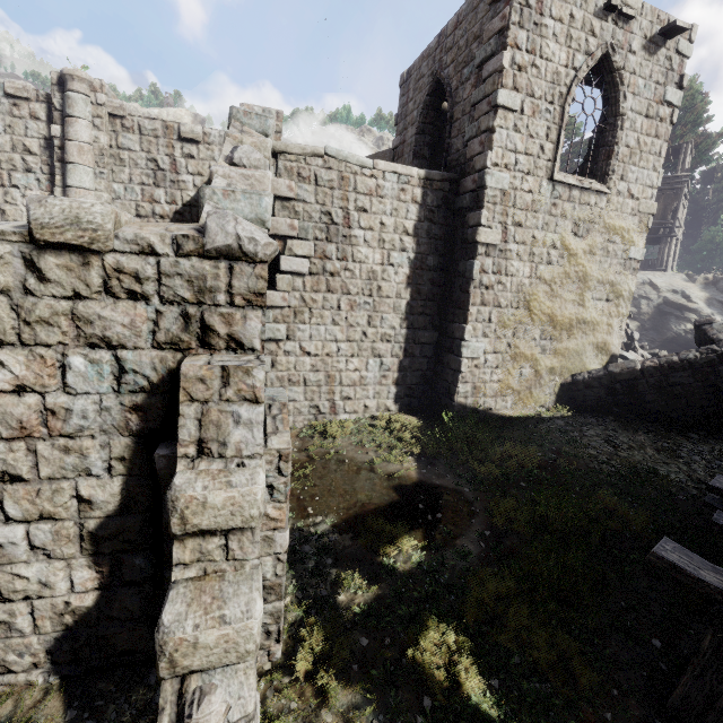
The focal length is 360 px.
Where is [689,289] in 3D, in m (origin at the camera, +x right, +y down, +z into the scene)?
(20.11, -4.40, 22.16)

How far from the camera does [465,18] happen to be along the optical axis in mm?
9531

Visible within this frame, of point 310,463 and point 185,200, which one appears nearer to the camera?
point 310,463

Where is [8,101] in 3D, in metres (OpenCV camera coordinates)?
(-9.85, -7.27, 10.09)

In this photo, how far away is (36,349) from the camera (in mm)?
3488

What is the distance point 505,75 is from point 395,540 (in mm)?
10239

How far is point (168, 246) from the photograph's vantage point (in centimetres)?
356

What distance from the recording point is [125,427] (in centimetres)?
383

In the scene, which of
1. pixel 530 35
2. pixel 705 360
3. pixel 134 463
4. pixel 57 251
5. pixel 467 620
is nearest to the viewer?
pixel 57 251

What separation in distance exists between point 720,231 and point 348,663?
4584cm

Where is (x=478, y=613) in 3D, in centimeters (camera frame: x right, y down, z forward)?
(162, 350, 501)

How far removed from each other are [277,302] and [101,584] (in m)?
6.23

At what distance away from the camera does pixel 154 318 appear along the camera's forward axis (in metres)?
3.67

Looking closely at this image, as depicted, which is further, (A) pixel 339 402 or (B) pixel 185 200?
(B) pixel 185 200

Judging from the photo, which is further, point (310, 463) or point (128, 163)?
point (128, 163)

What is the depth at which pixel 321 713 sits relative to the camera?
407 cm

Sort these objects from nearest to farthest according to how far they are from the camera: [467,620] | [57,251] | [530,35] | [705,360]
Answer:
[57,251], [467,620], [530,35], [705,360]

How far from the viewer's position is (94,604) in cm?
417

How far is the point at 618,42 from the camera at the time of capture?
9.09 meters

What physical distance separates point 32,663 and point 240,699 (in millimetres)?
3004

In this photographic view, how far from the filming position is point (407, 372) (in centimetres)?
1059

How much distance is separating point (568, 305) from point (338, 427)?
7.45m

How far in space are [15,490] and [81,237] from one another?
2686 mm
